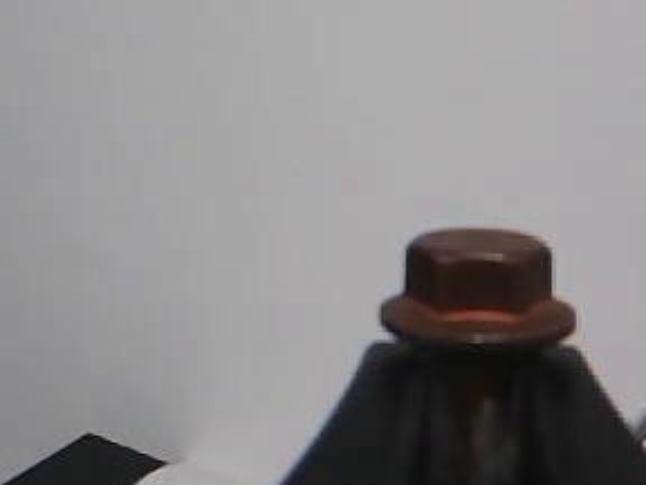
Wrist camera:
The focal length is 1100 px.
In the depth comparison of the spot at pixel x=238, y=456 and the spot at pixel x=395, y=389, the closer one is the spot at pixel x=395, y=389.
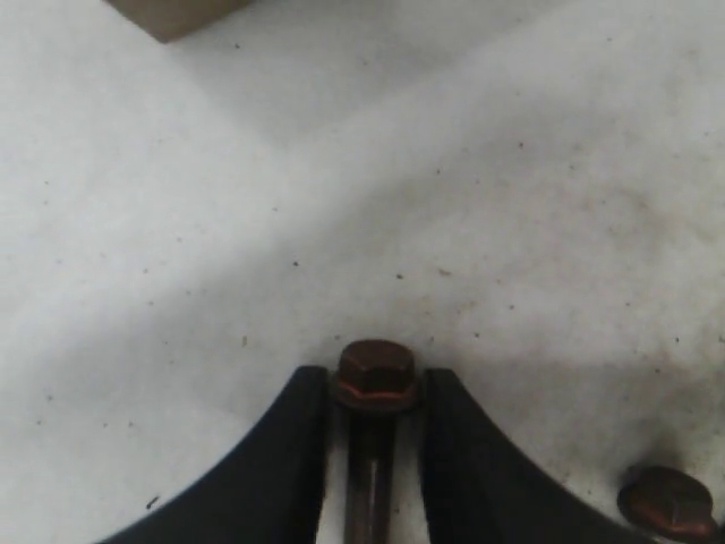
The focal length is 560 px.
In the depth comparison of the spot at pixel x=47, y=236 and the spot at pixel x=492, y=433, the closer one is the spot at pixel x=492, y=433.
